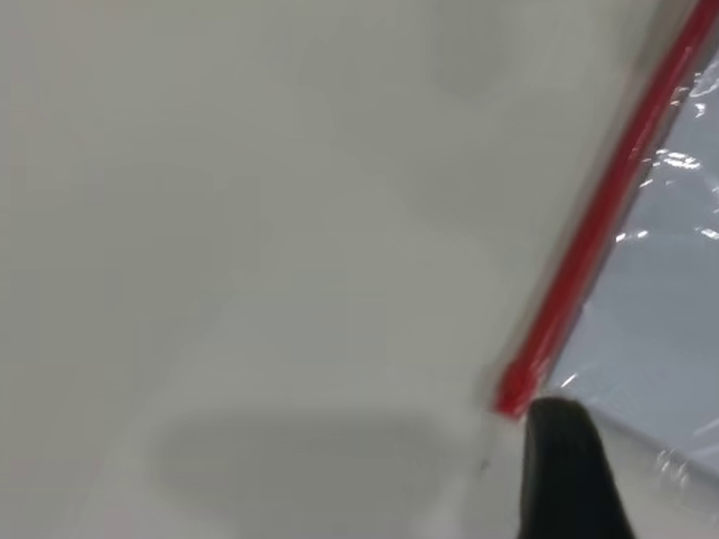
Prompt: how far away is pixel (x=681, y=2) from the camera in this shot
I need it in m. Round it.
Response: 0.35 meters.

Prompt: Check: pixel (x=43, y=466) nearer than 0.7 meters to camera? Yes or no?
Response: Yes.

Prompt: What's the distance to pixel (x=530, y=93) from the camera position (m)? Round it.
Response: 0.34 meters.

